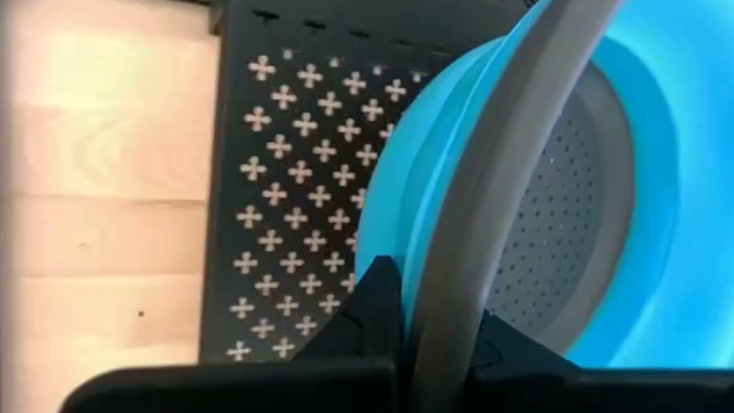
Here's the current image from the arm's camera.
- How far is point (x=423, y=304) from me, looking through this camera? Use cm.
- Approximately 6.5 cm.
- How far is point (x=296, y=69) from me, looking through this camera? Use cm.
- Approximately 14.2 cm.
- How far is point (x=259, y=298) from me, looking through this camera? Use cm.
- Approximately 15.2 cm.
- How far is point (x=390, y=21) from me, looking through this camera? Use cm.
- Approximately 15.0 cm.
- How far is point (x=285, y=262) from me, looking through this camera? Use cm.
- Approximately 15.3 cm.
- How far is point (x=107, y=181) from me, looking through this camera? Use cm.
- Approximately 24.7 cm.
